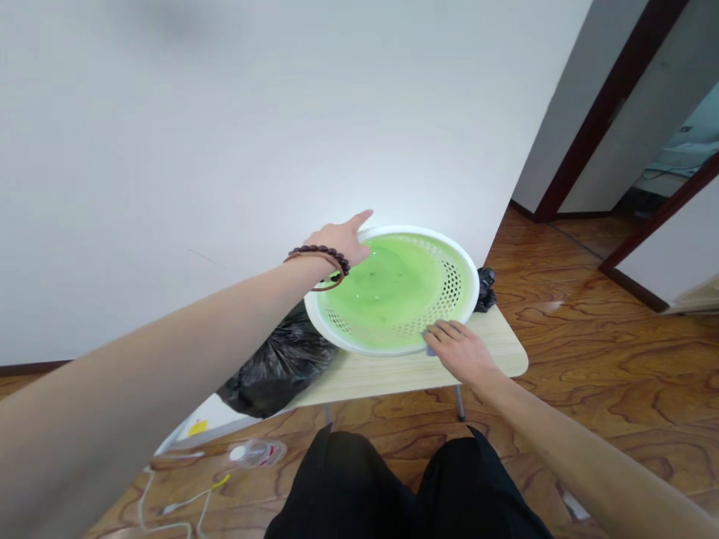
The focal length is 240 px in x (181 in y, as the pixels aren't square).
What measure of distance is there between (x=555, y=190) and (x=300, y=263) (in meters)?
2.224

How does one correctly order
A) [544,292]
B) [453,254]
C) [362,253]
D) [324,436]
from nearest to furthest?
[362,253] → [453,254] → [324,436] → [544,292]

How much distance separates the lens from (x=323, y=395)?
1.502ft

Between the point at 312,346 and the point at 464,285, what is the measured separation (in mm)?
323

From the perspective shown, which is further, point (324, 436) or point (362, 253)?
point (324, 436)

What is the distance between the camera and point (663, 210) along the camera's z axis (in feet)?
2.748

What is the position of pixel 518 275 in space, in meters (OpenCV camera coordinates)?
(0.962, 0.049, 1.275)

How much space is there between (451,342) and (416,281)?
32.9cm

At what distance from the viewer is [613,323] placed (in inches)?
36.74

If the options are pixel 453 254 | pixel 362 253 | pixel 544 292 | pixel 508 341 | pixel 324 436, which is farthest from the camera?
pixel 544 292

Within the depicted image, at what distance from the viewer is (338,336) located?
14.42 inches

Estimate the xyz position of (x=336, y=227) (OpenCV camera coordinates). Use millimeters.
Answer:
(-27, -70, 316)

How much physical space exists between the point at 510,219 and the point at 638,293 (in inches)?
44.64

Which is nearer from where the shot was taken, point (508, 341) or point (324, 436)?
point (324, 436)

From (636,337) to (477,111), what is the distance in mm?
1437

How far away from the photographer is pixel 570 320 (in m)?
0.966

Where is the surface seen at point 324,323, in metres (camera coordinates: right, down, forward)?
(-0.047, 0.104, 0.359)

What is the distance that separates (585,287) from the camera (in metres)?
1.156

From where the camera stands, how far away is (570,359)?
0.822 metres

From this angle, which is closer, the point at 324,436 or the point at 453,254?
the point at 453,254

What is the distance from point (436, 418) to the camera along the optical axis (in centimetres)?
74.2

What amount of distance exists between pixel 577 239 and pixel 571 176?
2.047 ft

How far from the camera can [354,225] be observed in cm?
31.5
